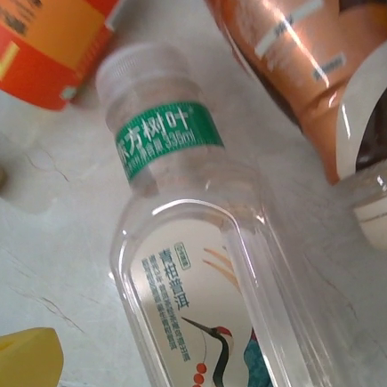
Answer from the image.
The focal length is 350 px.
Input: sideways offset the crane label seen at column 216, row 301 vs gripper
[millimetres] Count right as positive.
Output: -5
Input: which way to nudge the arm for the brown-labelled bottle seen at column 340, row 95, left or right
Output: right
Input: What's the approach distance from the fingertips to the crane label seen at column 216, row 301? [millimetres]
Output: 11
